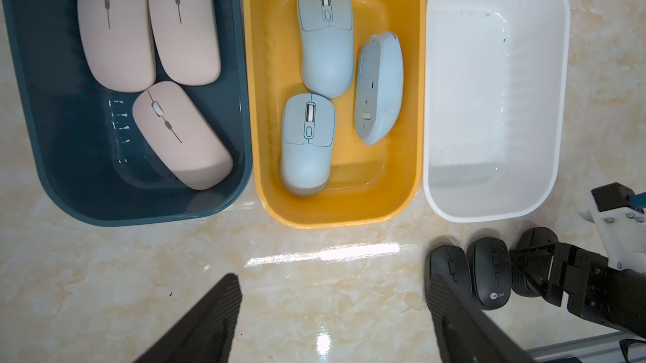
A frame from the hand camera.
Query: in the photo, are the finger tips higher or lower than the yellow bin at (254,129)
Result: Lower.
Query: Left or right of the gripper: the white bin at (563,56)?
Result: Right.
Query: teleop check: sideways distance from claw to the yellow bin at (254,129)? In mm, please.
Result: 73mm left.
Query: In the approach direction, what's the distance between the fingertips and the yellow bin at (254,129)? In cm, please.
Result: 13.4cm.
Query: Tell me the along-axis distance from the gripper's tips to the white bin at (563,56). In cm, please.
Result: 20.5cm.
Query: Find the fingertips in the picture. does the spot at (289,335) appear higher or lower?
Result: Lower.
